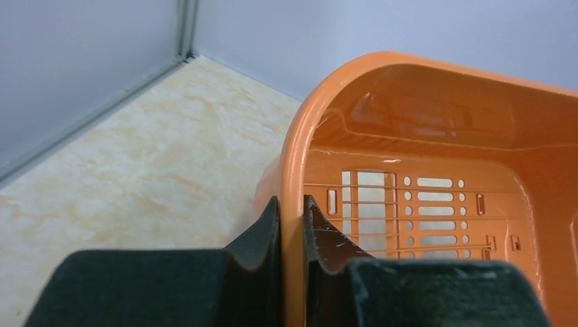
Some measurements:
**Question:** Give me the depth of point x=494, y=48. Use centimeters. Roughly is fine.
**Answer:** 52 cm

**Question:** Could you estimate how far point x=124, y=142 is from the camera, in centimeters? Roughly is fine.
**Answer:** 39 cm

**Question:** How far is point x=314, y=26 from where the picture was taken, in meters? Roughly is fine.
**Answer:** 0.57 m

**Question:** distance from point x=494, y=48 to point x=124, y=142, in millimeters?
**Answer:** 628 mm

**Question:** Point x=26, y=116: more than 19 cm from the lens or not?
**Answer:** Yes

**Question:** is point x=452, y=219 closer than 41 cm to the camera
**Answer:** Yes

